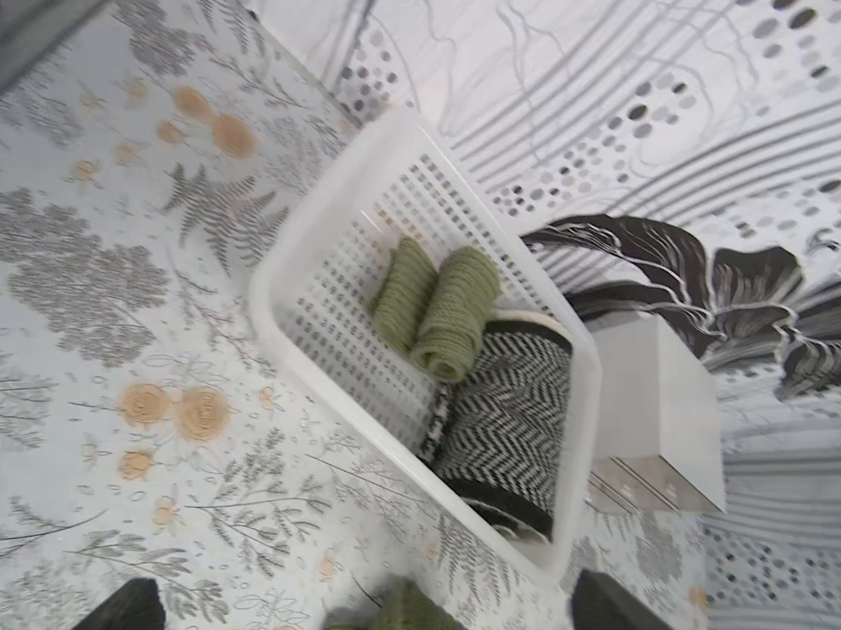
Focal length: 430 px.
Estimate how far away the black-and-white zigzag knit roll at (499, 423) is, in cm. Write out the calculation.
Actual span ≈ 12.2 cm
Opposite edges: (434, 415), (562, 431)
Apparent span = √((562 - 434)² + (431 - 415)²) = 129 px
Depth = focal length · actual span / apparent span = 430 · 12.2 / 129 = 40.7 cm
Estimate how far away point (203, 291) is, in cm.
35.2
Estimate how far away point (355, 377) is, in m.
0.41
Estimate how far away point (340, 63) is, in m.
0.48
